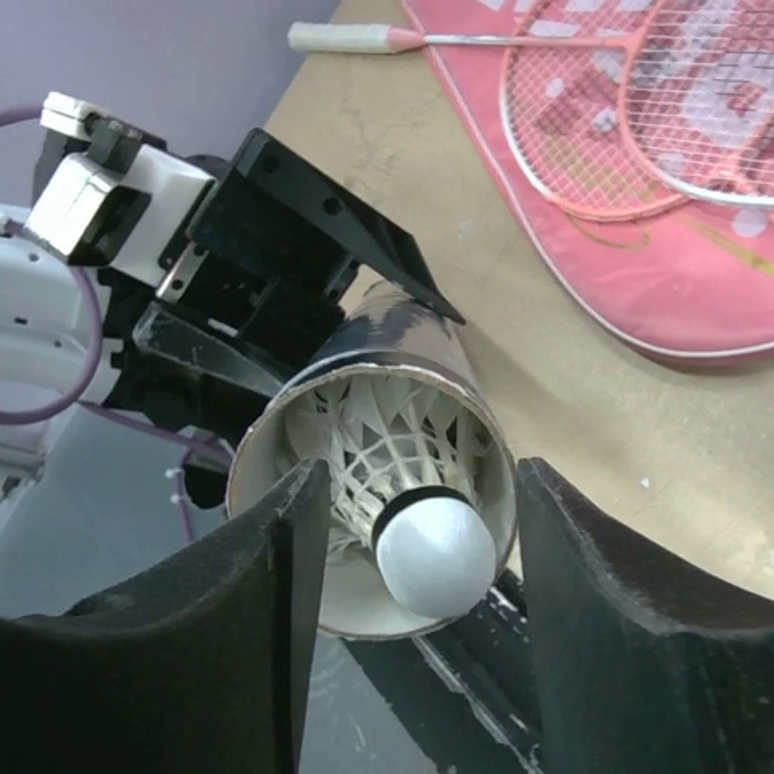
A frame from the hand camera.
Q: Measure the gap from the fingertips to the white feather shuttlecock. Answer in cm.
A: 2.7 cm
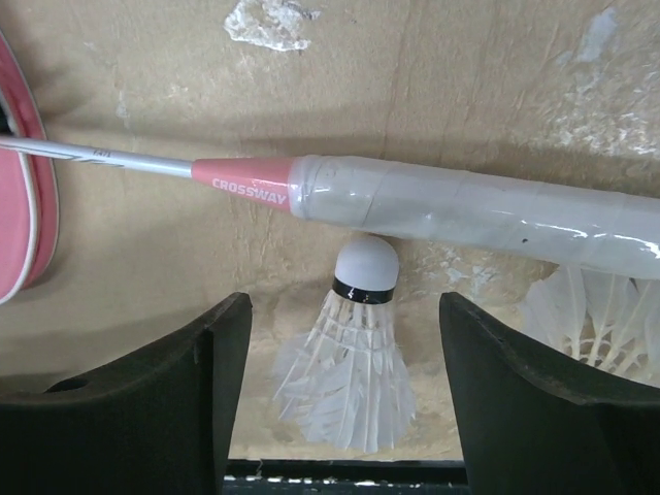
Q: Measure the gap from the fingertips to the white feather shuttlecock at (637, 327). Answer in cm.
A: 12.6 cm
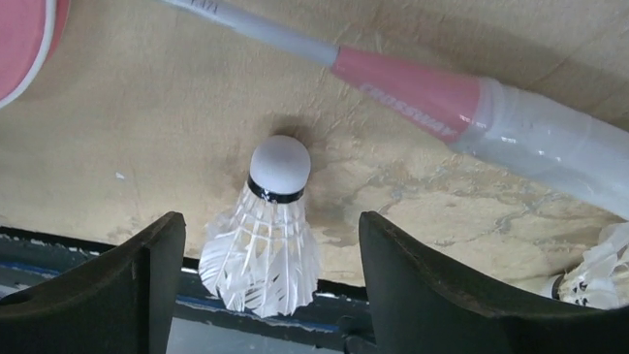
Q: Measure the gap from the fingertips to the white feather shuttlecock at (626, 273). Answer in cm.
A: 18.2 cm
